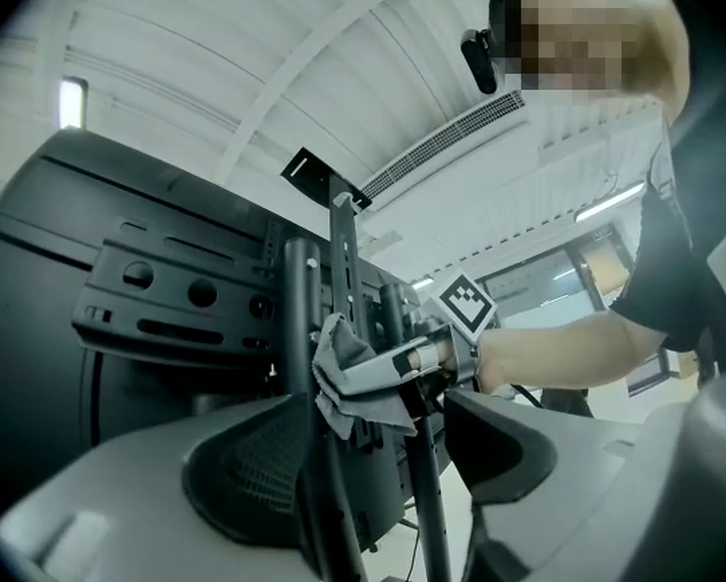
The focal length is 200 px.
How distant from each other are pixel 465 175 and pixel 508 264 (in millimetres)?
2633

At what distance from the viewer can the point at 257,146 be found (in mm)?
1281

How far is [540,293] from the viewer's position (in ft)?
9.244

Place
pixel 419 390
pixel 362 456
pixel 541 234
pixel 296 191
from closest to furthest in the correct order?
pixel 419 390
pixel 362 456
pixel 296 191
pixel 541 234

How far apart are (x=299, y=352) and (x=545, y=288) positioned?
4.138 meters

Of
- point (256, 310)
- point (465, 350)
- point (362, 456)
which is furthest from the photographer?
point (362, 456)

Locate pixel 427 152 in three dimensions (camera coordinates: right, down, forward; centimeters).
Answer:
(44.3, -98.3, 123.0)

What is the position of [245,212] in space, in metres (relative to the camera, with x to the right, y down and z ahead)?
(-0.243, -0.162, 0.378)

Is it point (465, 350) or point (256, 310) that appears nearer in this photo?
point (465, 350)

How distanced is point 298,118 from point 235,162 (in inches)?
21.60

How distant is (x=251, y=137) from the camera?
1202 millimetres

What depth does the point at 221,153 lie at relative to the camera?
1.218 m

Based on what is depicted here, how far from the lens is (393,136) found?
1.350m

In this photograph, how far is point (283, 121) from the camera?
1.147 m

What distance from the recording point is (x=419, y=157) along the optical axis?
4.165ft

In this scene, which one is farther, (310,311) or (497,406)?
(310,311)

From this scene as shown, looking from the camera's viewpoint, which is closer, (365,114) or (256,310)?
(256,310)

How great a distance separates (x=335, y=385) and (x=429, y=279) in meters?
2.935

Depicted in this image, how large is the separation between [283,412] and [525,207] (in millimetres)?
3310

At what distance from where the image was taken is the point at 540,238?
2.663 metres

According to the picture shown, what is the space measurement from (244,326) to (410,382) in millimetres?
196

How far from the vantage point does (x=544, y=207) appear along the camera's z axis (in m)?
2.165

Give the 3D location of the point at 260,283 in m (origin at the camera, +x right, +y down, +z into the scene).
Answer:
(-0.129, -0.010, 0.242)
